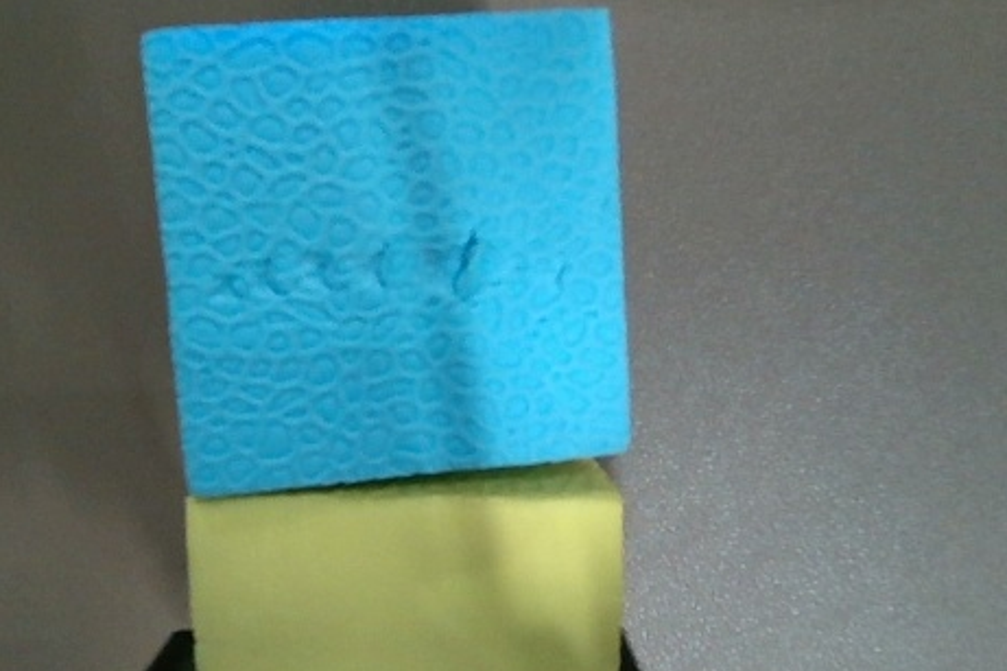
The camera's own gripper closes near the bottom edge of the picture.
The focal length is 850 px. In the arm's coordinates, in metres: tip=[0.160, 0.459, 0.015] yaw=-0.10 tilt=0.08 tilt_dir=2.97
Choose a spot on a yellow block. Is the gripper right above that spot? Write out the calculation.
Yellow block: at (409, 641)
Spot straight below the gripper: (399, 658)
Error right in the image ≈ 0.009 m
Error up in the image ≈ 0.024 m
Image right, in the arm's axes = (cos(yaw), sin(yaw)) = (cos(-0.10), sin(-0.10)) = (0.995, -0.100)
Image up, in the arm's axes = (-sin(yaw), cos(yaw)) = (0.100, 0.995)
Move = error right · image right + error up · image up = 0.009 · (0.995, -0.100) + 0.024 · (0.100, 0.995) = (0.011, 0.023) m
Goal = tip + move = (0.160, 0.459) + (0.011, 0.023) = (0.171, 0.482) m
Distance to move = √(0.011² + 0.023²) = 0.025 m
Lined up (within 0.02 m)? 0.025 ≥ 0.02, so no
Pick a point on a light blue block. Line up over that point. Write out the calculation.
Light blue block: at (389, 193)
Spot straight below the gripper: (399, 658)
Error right in the image ≈ 0.007 m
Error up in the image ≈ 0.086 m
Image right, in the arm's axes = (cos(yaw), sin(yaw)) = (cos(-0.10), sin(-0.10)) = (0.995, -0.100)
Image up, in the arm's axes = (-sin(yaw), cos(yaw)) = (0.100, 0.995)
Move = error right · image right + error up · image up = 0.007 · (0.995, -0.100) + 0.086 · (0.100, 0.995) = (0.016, 0.085) m
Goal = tip + move = (0.160, 0.459) + (0.016, 0.085) = (0.176, 0.544) m
Distance to move = √(0.016² + 0.085²) = 0.086 m
Lined up before moving (within 0.02 m)? 0.086 ≥ 0.02, so no
